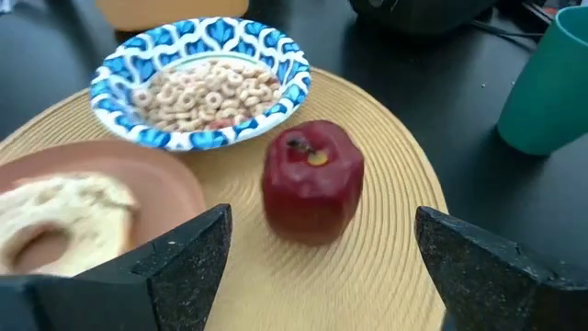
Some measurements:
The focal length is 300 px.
left/right shift for the cup ... Right 18.7 cm
TCP lateral offset to the bowl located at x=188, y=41 ... Left 12.7 cm
gripper lateral delta to the plate located at x=162, y=183 ... Left 11.6 cm
wrist frame vert delta from the gripper axis to the cup ... Up 0.9 cm
range to the cup ... 23.7 cm
